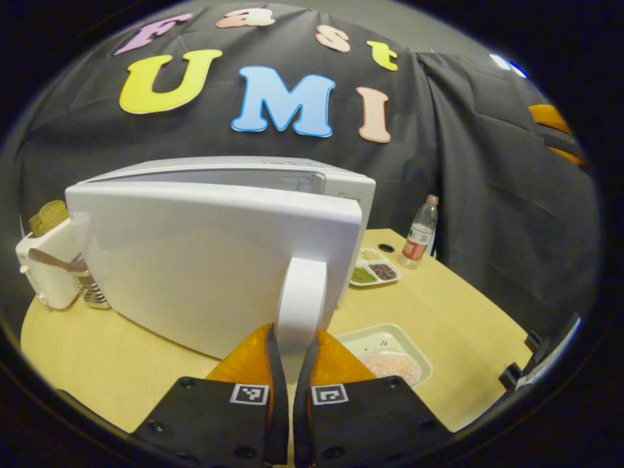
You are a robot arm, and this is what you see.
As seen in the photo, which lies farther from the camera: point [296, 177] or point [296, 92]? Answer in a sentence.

Of point [296, 177] and point [296, 92], the more remote from the camera is point [296, 92].

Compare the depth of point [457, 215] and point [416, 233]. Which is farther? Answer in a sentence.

Of the two, point [457, 215] and point [416, 233], the farther is point [457, 215].

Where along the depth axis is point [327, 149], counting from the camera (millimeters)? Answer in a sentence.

In this image, the depth of point [327, 149] is roughly 711 mm.

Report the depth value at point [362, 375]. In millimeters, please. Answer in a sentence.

The range from the camera to point [362, 375] is 73 mm.

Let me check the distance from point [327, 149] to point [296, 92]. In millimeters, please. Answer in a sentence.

Taking depth into account, point [327, 149] and point [296, 92] are 273 mm apart.

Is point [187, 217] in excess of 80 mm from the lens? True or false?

True.

